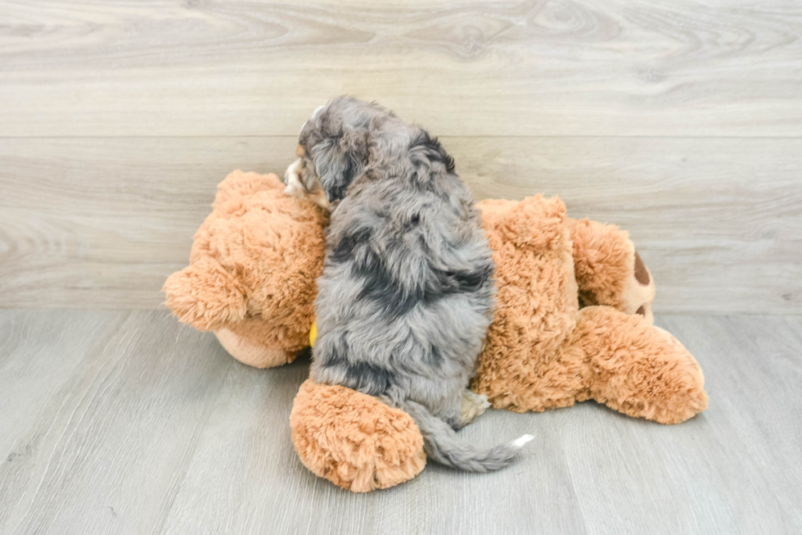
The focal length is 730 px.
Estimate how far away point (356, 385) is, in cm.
54.4
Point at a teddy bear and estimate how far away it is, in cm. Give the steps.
Position in the image: (519, 360)
Edge pixels: (167, 294), (695, 360)
Apparent size = sqrt((695 - 167)**2 + (360 - 294)**2) = 532 px
True size ~ 43.0 cm
Distance = focal length * true size / apparent size = 730 * 43.0 / 532 = 59.0 cm
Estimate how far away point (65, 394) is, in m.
0.65
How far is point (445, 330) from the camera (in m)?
0.54
